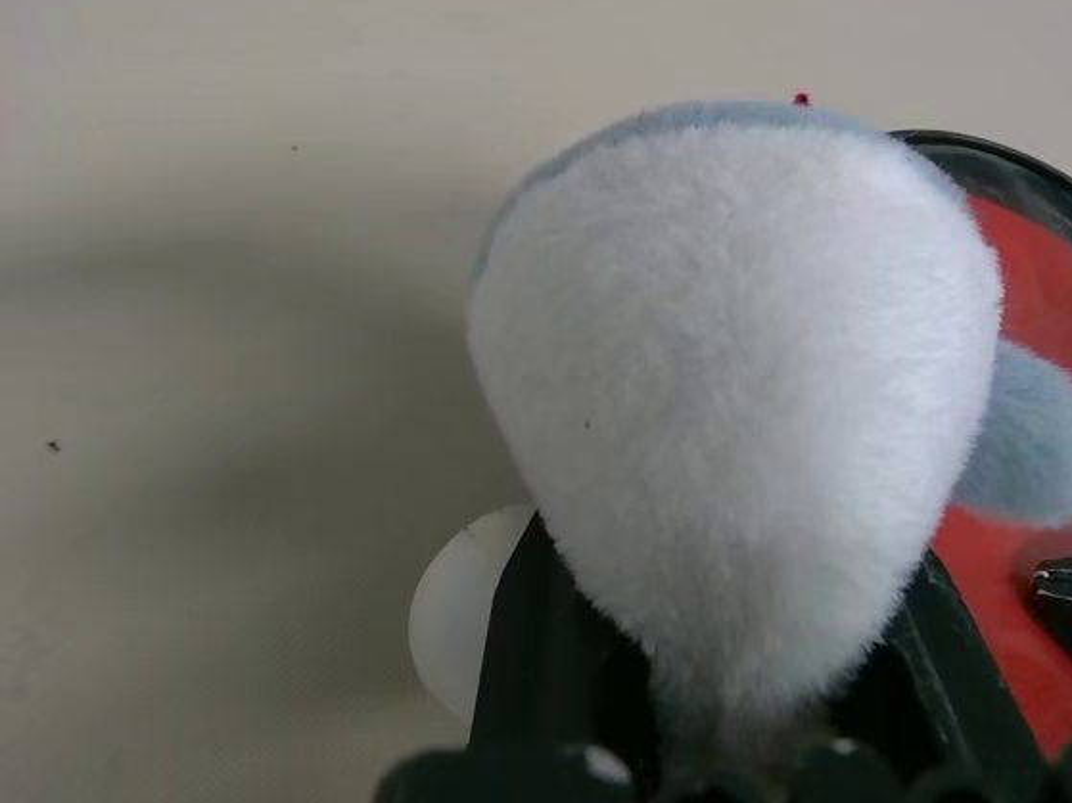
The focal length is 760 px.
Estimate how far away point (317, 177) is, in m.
0.173
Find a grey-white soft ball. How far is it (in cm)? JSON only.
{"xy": [737, 443], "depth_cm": 5.7}
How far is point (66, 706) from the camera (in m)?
0.117
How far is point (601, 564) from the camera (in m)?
0.062
